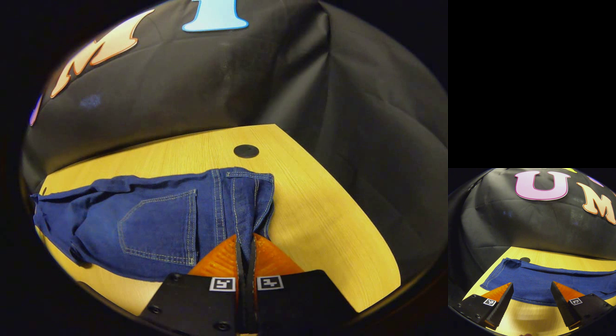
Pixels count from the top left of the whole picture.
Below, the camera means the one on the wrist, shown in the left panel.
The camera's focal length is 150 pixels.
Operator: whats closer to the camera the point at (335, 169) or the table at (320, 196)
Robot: table at (320, 196)
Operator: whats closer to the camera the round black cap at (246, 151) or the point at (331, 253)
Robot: point at (331, 253)
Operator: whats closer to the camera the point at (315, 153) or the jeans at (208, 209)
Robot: jeans at (208, 209)
